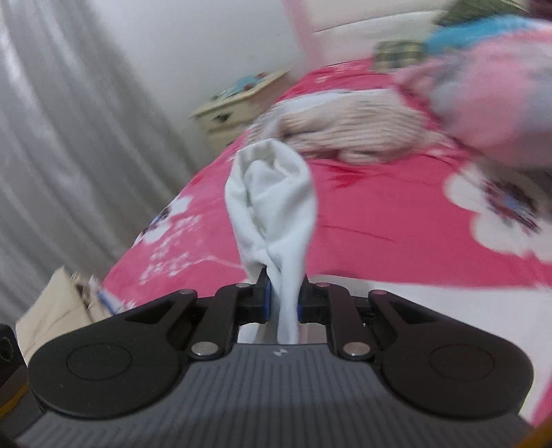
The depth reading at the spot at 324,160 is 534 millimetres.
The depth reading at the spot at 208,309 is 74 millimetres.
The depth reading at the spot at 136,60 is 1171 millimetres.
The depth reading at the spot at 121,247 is 1221 millimetres.
